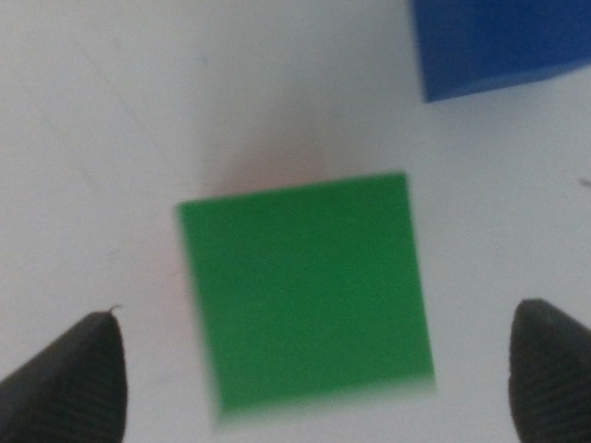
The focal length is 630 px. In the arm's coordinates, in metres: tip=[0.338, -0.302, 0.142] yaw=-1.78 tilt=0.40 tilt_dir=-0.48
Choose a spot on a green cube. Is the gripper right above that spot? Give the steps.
Green cube: pixel (308, 288)
Where the gripper would land: (307, 321)
Error right in the picture ≈ 0.000 m
Error up in the picture ≈ 0.007 m
Picture right, in the arm's axes = (cos(yaw), sin(yaw)) = (cos(-1.78), sin(-1.78)) = (-0.208, -0.978)
Picture up, in the arm's axes = (-sin(yaw), cos(yaw)) = (0.978, -0.208)
Move = error right × picture right + error up × picture up = 0.000 × (-0.208, -0.978) + 0.007 × (0.978, -0.208) = (0.007, -0.001) m
Goal = tip + move = (0.338, -0.302) + (0.007, -0.001) = (0.345, -0.303) m
Distance to move = √(0.007² + (-0.001)²) = 0.007 m
Lined up (within 0.02 m)? 0.007 < 0.02, so yes
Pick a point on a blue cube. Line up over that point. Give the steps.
Blue cube: pixel (517, 10)
Where the gripper would land: (307, 321)
Error right in the picture ≈ 0.069 m
Error up in the picture ≈ 0.080 m
Picture right, in the arm's axes = (cos(yaw), sin(yaw)) = (cos(-1.78), sin(-1.78)) = (-0.208, -0.978)
Picture up, in the arm's axes = (-sin(yaw), cos(yaw)) = (0.978, -0.208)
Move = error right × picture right + error up × picture up = 0.069 × (-0.208, -0.978) + 0.080 × (0.978, -0.208) = (0.064, -0.084) m
Goal = tip + move = (0.338, -0.302) + (0.064, -0.084) = (0.402, -0.386) m
Distance to move = √(0.064² + (-0.084)²) = 0.106 m
Lined up before the move (within 0.02 m)? 0.106 ≥ 0.02, so no
